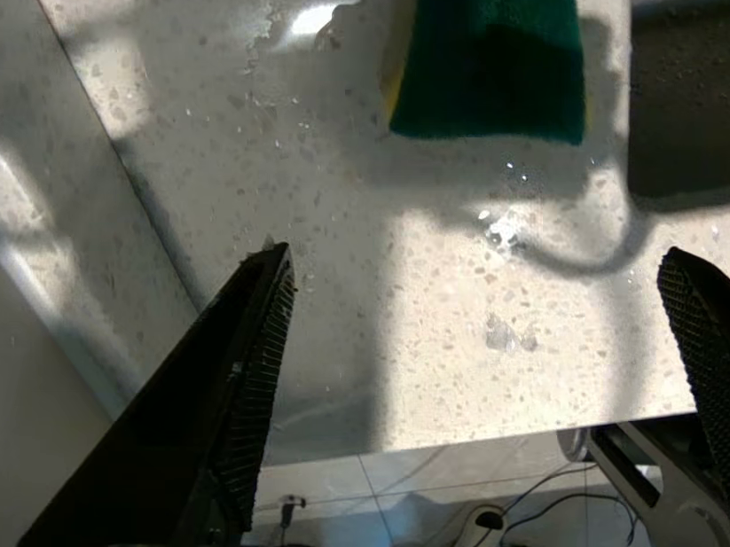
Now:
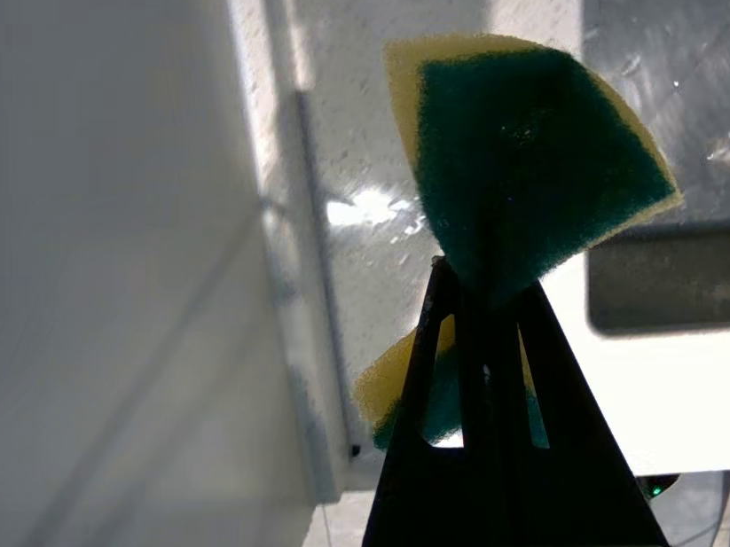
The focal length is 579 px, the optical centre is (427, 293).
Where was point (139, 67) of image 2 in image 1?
out of view
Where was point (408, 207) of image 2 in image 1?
out of view
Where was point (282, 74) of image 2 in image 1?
out of view
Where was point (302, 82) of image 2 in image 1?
out of view
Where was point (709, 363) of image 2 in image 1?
out of view
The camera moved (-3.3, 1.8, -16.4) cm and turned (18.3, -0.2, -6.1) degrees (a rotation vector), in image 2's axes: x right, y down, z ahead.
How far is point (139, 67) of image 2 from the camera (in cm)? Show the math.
Same point in image 1: out of view, so can't triangulate
Depth ≈ 19.3 cm
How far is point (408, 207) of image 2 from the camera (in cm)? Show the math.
Same point in image 1: out of view, so can't triangulate
Depth ≈ 34.5 cm
